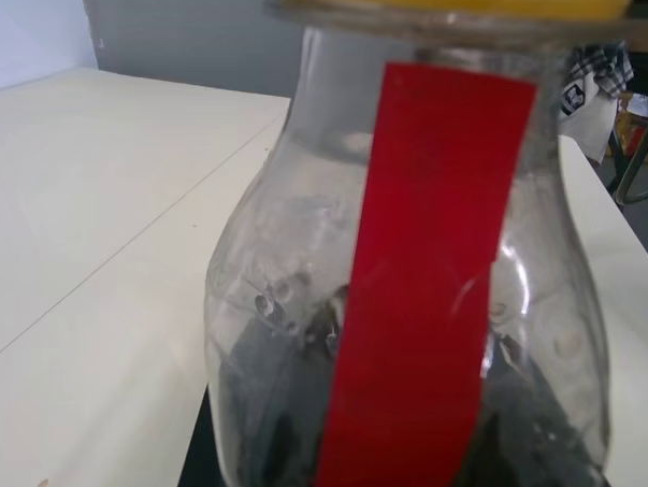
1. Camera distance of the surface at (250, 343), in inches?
3.7 in.
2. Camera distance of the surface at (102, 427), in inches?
7.3 in.
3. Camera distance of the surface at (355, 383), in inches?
2.6 in.
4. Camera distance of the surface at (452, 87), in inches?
2.3 in.
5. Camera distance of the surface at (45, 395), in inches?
7.7 in.
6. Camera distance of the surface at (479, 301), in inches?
2.5 in.
